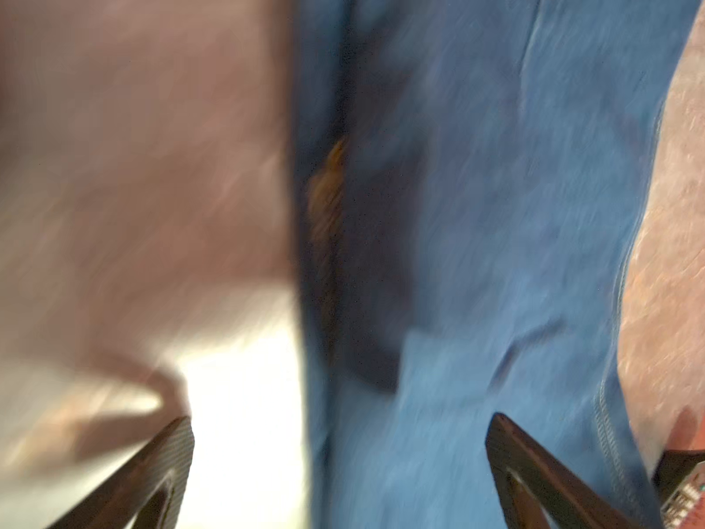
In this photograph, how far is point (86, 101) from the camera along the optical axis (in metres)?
0.07

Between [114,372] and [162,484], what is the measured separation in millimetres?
33

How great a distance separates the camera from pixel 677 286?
30.4 cm

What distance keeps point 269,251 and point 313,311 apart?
28 mm

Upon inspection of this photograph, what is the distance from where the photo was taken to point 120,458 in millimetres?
92

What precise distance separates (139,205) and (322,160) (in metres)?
0.06

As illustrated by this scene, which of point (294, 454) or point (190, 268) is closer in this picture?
point (190, 268)

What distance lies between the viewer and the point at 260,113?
92 millimetres

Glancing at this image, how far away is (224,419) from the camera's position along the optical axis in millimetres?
106

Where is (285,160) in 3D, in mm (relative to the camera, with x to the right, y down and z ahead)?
(-23, -32, 98)

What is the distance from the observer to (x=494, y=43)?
10.5 cm

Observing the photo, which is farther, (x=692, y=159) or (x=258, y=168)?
(x=692, y=159)

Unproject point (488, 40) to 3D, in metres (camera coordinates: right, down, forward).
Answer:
(0.046, -0.072, 0.103)

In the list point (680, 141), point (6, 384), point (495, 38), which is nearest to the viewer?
point (6, 384)

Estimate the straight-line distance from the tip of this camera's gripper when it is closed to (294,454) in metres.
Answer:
0.04

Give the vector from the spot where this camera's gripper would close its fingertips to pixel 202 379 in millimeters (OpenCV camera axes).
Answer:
(-46, -14, 5)

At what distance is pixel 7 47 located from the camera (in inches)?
2.50

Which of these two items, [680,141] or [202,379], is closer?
[202,379]

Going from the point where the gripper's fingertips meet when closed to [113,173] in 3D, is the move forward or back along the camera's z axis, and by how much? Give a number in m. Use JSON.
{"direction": "back", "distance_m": 0.017}

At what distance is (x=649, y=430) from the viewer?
355 millimetres

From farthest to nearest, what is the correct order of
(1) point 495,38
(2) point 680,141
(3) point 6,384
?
1. (2) point 680,141
2. (1) point 495,38
3. (3) point 6,384

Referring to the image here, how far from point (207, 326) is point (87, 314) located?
1.25 inches

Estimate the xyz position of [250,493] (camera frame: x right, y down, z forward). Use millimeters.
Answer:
(-41, 86, 118)

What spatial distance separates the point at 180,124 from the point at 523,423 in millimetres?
208

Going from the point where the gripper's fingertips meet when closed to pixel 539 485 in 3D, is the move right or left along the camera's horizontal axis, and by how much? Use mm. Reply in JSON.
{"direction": "right", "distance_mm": 49}

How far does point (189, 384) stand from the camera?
0.320 feet

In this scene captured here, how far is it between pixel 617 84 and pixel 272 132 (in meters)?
0.18
